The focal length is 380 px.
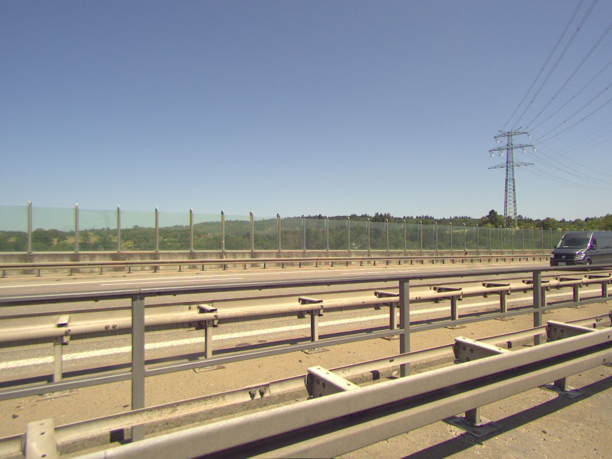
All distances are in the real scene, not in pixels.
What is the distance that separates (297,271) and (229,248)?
5.79 meters

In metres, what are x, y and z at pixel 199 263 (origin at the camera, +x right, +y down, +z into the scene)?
(-6.55, 2.03, 23.10)

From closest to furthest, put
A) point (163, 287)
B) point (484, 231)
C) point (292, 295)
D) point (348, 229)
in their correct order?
point (292, 295)
point (163, 287)
point (348, 229)
point (484, 231)

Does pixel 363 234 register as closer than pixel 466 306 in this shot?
No

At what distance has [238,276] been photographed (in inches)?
673

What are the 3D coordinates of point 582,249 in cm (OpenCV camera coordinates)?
(1817, 126, 2474)

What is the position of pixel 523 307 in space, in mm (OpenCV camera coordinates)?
(4398, 1520, 7611)

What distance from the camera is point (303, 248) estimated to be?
27051 mm

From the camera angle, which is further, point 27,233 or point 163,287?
point 27,233

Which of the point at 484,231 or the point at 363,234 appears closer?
the point at 363,234

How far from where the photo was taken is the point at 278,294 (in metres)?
10.8

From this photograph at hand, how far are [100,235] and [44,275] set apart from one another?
139 inches

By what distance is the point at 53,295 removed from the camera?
1064 cm

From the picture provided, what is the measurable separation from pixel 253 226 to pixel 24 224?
12.3 metres

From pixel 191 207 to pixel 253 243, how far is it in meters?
4.54

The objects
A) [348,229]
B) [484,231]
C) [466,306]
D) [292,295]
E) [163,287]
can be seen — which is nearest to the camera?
[466,306]

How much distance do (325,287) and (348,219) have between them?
1736cm

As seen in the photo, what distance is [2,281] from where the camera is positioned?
50.5 ft

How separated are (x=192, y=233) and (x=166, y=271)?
3266mm

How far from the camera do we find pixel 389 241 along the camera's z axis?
103ft

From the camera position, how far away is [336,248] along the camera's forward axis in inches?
1123

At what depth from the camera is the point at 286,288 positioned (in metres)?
12.2

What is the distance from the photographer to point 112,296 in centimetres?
1013
